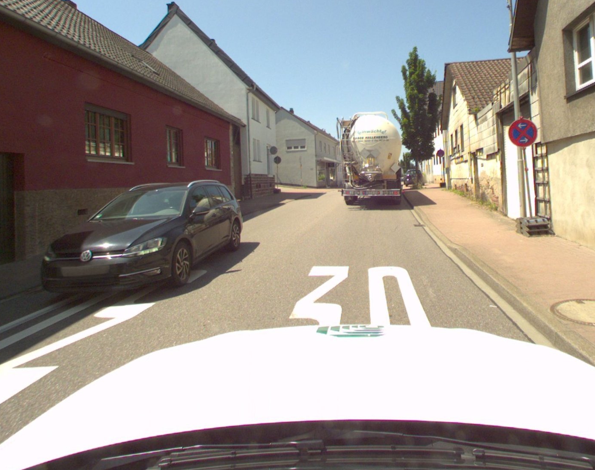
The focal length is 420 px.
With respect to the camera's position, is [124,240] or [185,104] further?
[185,104]

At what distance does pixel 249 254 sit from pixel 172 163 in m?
9.22

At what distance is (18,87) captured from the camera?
28.8 feet

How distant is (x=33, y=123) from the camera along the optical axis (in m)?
9.21

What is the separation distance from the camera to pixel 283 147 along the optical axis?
159 feet

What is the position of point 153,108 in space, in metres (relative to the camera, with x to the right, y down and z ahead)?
(-4.85, -4.29, 14.34)

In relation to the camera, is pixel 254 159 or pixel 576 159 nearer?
pixel 576 159

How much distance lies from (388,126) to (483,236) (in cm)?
816

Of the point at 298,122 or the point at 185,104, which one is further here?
the point at 298,122

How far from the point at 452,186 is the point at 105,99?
61.9ft

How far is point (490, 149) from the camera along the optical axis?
1256cm

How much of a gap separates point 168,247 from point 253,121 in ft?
73.7

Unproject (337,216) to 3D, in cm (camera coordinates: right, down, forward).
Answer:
(139, -65, 1398)

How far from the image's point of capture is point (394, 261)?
7.02m

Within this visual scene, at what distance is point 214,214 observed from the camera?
24.7 feet

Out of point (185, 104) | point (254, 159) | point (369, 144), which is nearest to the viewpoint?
point (369, 144)

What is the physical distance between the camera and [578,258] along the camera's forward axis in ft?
18.8

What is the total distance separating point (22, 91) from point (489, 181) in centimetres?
1303

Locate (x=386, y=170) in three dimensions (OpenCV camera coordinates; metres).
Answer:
(3.61, -2.56, 16.10)

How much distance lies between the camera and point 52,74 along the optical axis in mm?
9709

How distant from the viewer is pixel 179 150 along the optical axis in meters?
16.8

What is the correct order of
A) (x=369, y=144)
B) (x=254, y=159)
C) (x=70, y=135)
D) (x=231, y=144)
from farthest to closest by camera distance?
(x=254, y=159), (x=231, y=144), (x=369, y=144), (x=70, y=135)

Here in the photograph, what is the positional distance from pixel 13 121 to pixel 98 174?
2.92 metres
